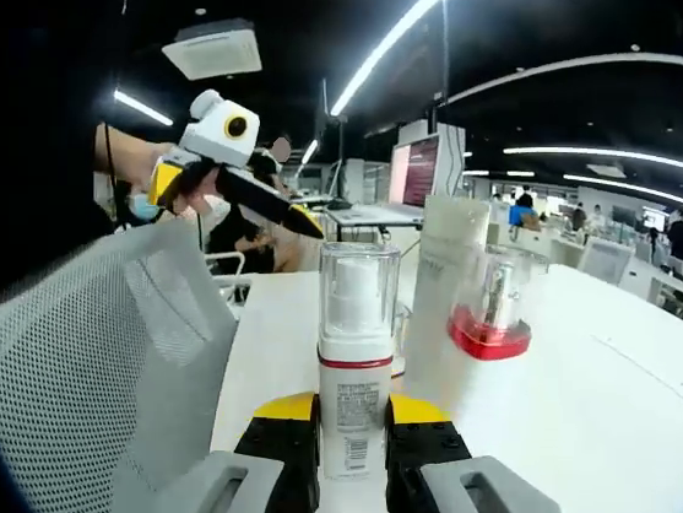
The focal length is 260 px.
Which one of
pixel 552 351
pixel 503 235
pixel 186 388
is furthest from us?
pixel 503 235

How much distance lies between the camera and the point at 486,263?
0.348 ft

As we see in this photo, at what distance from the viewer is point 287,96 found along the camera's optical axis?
11.904 ft

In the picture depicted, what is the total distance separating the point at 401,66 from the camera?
25.53 inches

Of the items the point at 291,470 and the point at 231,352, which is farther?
the point at 231,352

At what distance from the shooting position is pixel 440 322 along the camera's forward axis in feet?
0.470

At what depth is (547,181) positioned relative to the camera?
4.056 meters

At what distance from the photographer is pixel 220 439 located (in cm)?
15.6

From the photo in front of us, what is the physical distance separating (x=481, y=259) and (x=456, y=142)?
5.115 meters

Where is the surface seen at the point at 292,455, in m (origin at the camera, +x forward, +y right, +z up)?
(0.057, -0.015, -0.057)

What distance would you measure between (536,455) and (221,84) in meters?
4.456

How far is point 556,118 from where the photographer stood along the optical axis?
2.632 m

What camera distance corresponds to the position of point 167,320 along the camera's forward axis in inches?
9.61

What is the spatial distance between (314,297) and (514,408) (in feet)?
1.216

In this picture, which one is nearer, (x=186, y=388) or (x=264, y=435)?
(x=264, y=435)

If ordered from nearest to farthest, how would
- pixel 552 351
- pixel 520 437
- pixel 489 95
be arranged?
1. pixel 520 437
2. pixel 552 351
3. pixel 489 95

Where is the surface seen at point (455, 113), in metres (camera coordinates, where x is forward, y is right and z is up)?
(3.822, 1.987, 2.627)

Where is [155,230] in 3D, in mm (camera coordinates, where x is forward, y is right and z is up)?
(259, -232, 37)

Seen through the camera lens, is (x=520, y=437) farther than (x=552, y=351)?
No

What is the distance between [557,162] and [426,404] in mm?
6122

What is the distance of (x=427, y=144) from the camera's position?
0.685 m

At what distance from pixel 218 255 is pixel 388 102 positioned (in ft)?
3.883

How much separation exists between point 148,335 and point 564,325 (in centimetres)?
63.7
